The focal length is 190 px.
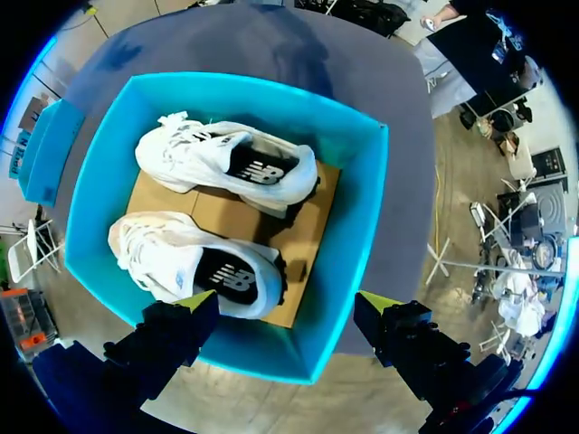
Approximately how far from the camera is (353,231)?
19.4cm

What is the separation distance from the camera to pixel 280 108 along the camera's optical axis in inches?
7.92

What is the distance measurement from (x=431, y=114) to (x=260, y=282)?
0.597 m

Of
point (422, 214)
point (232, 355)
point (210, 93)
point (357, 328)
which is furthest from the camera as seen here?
point (422, 214)

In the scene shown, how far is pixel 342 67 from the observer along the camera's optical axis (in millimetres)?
340

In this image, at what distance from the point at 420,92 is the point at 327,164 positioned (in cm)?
44.1

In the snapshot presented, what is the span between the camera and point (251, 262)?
192mm

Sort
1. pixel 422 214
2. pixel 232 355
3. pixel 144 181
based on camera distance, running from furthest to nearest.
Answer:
pixel 422 214 → pixel 144 181 → pixel 232 355

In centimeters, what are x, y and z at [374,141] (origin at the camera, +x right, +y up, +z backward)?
(10.1, 9.3, -19.2)

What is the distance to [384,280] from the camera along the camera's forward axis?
312mm

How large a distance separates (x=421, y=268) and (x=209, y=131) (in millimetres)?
447

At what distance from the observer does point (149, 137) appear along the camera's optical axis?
214mm

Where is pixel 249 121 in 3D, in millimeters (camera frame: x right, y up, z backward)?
(-57, 146, -249)

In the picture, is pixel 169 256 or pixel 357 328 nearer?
pixel 169 256

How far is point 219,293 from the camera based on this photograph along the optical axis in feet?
0.731

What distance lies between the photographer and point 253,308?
0.165 meters

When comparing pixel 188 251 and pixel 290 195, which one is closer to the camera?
pixel 188 251

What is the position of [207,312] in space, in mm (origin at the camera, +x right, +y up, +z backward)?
(-42, -48, -87)

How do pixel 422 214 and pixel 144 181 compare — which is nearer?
pixel 144 181

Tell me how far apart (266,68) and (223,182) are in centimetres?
32.0

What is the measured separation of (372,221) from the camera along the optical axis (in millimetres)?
166

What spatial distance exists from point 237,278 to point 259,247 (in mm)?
58

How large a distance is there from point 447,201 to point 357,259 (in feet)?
5.657
